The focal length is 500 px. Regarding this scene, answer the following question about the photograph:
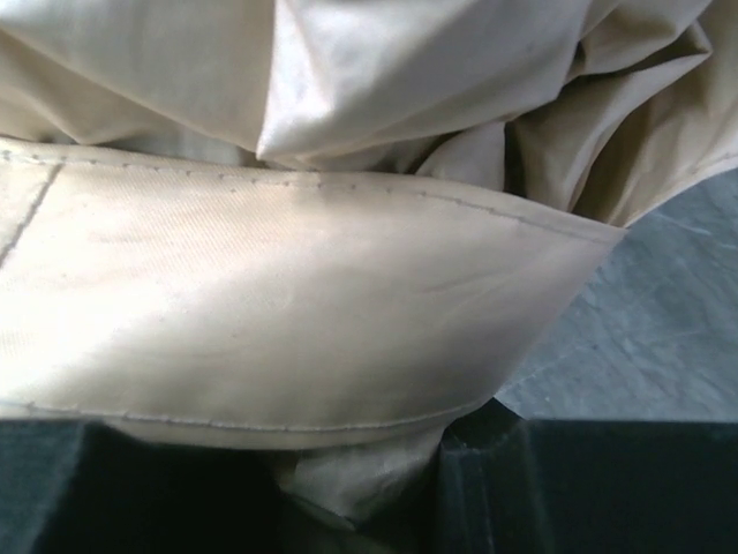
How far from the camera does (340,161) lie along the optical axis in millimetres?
65

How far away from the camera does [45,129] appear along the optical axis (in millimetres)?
73

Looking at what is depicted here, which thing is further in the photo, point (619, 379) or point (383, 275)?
point (619, 379)

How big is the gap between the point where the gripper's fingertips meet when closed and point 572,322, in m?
0.22

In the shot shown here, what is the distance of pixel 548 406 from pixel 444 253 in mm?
308

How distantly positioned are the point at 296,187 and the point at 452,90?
2.3 cm

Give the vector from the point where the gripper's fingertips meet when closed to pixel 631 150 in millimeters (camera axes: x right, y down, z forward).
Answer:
(47, -41, -62)

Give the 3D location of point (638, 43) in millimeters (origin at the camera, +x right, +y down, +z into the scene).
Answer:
(42, -36, 75)

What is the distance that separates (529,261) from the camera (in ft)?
0.23

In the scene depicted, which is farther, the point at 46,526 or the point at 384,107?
the point at 384,107

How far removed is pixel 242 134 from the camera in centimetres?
6.7

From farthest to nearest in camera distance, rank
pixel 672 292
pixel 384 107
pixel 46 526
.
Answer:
pixel 672 292 > pixel 384 107 > pixel 46 526

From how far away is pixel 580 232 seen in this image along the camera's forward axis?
0.236ft

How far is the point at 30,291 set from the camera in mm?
67

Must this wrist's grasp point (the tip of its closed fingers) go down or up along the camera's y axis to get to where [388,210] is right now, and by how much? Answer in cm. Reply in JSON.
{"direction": "up", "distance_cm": 2.7}

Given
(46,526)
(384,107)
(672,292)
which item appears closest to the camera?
(46,526)

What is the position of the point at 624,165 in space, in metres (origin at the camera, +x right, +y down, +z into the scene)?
(0.046, -0.020, 0.088)

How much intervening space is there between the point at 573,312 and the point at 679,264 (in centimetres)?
6.8

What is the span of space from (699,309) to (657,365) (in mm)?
42

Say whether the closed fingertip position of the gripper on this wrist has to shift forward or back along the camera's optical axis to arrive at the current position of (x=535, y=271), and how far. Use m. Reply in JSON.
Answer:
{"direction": "back", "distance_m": 0.079}

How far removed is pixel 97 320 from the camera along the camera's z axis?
64 millimetres

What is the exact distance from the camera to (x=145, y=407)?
0.202 feet

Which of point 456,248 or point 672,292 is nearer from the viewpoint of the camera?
point 456,248

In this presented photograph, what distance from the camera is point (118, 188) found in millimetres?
70

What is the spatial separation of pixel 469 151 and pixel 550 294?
24mm

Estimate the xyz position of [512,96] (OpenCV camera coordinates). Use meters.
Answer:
(0.020, -0.025, 0.067)
